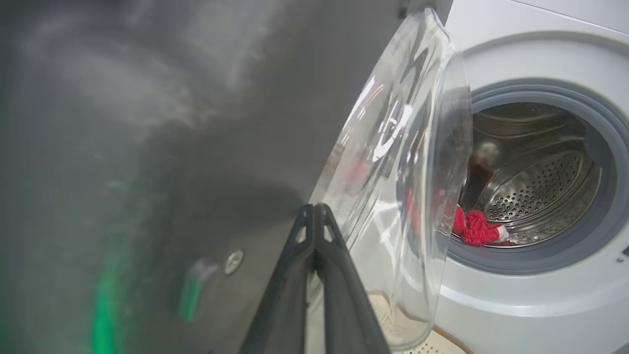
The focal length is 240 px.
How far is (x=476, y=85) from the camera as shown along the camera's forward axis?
1.197 feet

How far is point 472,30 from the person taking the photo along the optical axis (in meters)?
0.330

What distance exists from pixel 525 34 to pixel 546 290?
0.426 metres

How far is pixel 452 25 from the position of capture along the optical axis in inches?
13.39

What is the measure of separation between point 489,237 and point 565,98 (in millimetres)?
291

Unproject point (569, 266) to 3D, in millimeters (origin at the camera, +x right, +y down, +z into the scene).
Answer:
(435, 152, 377)

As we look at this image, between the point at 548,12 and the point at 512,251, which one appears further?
the point at 512,251

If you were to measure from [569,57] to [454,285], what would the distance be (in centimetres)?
43.3

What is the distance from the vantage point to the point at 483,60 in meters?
0.348

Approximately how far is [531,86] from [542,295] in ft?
1.188

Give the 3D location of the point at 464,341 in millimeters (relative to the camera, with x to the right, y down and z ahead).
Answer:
(322, 350, 488)

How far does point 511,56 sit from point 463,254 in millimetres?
356

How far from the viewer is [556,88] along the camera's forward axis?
12.53 inches

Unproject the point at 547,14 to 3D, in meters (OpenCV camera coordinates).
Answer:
(0.308, -0.210, 0.285)

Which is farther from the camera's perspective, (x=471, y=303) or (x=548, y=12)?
(x=471, y=303)

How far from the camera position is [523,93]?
34.0 cm

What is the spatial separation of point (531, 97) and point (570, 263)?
28.4cm

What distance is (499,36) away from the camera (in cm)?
31.9

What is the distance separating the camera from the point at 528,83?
0.332 m

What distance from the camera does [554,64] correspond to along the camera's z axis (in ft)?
1.012
